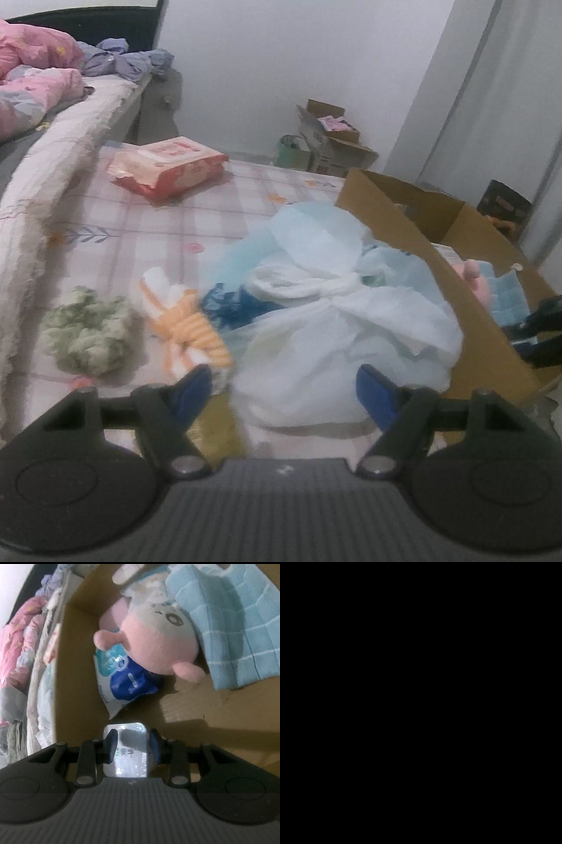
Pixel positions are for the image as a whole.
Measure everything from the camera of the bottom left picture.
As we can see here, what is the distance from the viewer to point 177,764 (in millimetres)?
71

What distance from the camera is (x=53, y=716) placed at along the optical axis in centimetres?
17.7

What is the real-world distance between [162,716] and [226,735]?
0.293ft

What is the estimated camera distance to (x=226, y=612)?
0.458ft

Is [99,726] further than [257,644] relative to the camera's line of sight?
Yes

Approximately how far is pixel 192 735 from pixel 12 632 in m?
1.611

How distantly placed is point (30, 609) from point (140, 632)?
1602mm

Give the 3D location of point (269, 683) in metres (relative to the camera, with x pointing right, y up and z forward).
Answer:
(0.141, 0.021, 0.131)

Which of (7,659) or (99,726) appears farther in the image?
(7,659)

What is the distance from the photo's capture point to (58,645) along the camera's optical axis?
0.223 m

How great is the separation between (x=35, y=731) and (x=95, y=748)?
51.2cm

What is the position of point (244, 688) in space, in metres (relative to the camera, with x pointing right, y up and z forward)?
(0.117, 0.016, 0.152)

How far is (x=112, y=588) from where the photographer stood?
10.42 inches

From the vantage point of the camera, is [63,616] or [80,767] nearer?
[80,767]

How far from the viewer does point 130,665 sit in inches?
8.03

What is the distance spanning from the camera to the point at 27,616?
1051mm

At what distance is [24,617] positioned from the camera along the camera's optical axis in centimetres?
103.4

